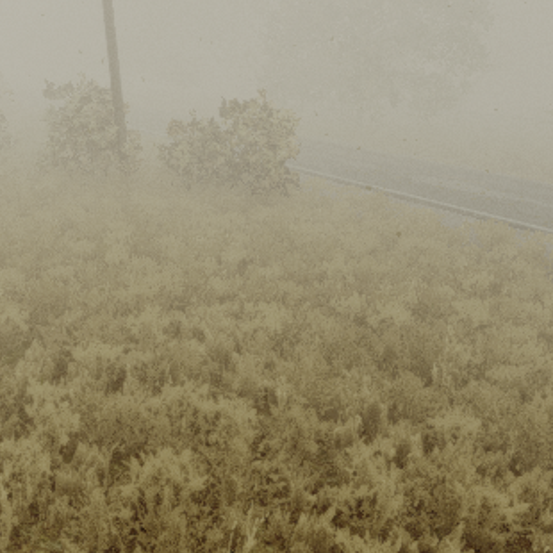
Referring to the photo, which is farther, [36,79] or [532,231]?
[36,79]

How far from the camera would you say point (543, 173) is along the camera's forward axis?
23541 mm

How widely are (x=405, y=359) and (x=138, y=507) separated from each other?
394 cm

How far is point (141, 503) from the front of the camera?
5.14 meters

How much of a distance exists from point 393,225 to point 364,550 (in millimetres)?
8646

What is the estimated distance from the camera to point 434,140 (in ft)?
99.9

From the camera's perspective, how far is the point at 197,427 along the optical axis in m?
6.25

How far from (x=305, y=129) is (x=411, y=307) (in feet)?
81.0

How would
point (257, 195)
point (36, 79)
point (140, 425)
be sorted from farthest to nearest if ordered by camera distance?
point (36, 79)
point (257, 195)
point (140, 425)

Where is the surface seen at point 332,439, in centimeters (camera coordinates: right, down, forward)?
(51, 161, 611)

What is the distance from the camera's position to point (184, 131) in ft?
48.8

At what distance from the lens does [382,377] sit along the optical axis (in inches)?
292

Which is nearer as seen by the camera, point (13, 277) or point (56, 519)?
point (56, 519)

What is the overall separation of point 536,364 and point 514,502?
3.18 metres

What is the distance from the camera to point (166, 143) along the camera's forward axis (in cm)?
2228

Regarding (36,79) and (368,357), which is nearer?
(368,357)

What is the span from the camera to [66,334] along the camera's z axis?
675 centimetres

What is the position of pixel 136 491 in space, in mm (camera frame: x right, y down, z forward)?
(-1134, 1671, 4562)

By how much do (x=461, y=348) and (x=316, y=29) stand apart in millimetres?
27748

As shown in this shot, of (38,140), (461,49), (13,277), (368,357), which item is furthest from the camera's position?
(461,49)

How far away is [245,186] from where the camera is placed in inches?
632

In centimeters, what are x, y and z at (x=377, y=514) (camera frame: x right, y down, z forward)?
(78, 195, 517)
